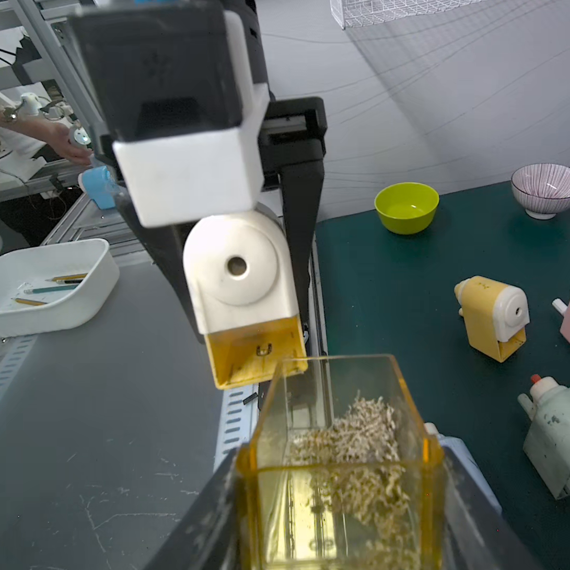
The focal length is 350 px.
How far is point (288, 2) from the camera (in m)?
0.530
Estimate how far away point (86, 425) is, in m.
0.448
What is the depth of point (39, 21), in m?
0.546
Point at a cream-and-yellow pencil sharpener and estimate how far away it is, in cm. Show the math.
Position in the image: (492, 302)
Edges: (486, 278), (504, 359)
Span in pixels = sqrt((504 - 486)^2 + (359 - 278)^2) = 83 px
Real span ≈ 9.7 cm
Distance = focal length * real span / span in pixels = 350 * 9.7 / 83 = 40.9 cm
